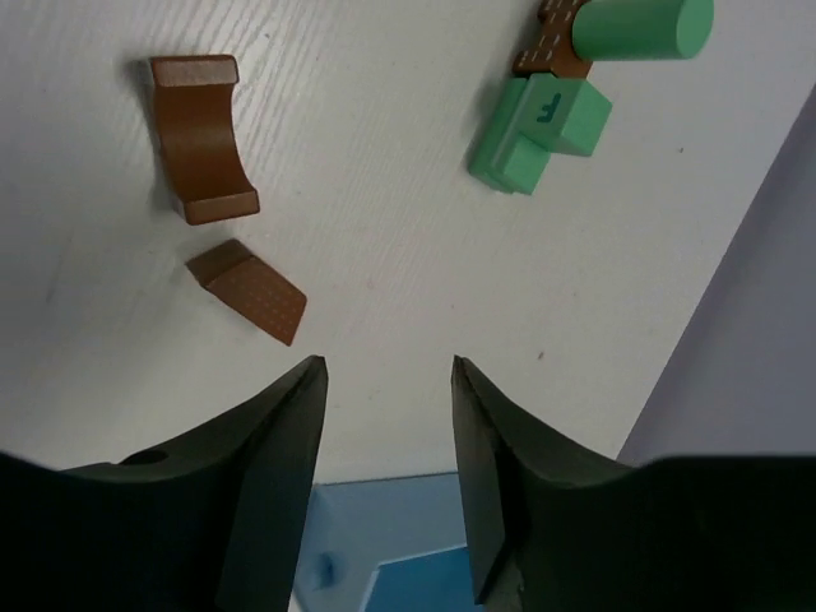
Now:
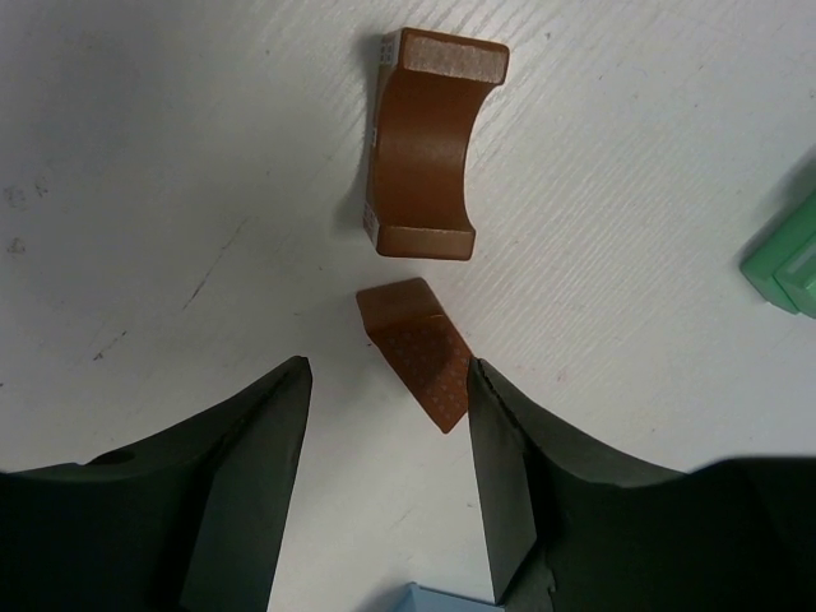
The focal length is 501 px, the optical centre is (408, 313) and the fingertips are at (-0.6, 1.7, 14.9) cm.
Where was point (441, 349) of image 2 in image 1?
[270, 289]
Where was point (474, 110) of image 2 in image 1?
[228, 103]
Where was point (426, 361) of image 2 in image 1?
[261, 300]
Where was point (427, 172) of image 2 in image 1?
[208, 156]
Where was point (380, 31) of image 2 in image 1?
[134, 57]
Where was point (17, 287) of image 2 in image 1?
out of view
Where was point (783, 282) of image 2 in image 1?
[493, 173]
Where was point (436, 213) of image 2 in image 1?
[223, 184]
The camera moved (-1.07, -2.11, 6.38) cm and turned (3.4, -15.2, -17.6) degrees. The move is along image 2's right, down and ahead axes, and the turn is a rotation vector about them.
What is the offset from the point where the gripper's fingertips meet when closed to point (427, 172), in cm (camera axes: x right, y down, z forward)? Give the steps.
In image 1: (208, 156)
Lens distortion: small, but the shift is too small to rely on once the turn is undone
Depth by eye ≈ 14.8 cm
Right of the camera = (x - centre x) × depth / focal length = (427 - 408) × 14.8 / 501 = 0.6 cm
Down from the camera = (y - centre y) × depth / focal length = (172 - 313) × 14.8 / 501 = -4.2 cm
From the fingertips = (right, down, depth) - fingertips = (0.6, -4.2, 14.8) - (-0.6, 1.7, 14.9) = (1.2, -5.9, -0.1) cm
Is that point where the fingertips would close? no
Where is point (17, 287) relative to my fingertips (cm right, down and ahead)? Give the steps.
In image 1: out of view, so can't triangulate
Depth by eye ≈ 15.4 cm
Right of the camera ≈ -12.2 cm
Down from the camera ≈ -0.8 cm
From the fingertips = (right, down, depth) - fingertips = (-12.2, -0.8, 15.4) - (-0.6, 1.7, 14.9) = (-11.6, -2.5, 0.5) cm
Is that point where the fingertips would close? no
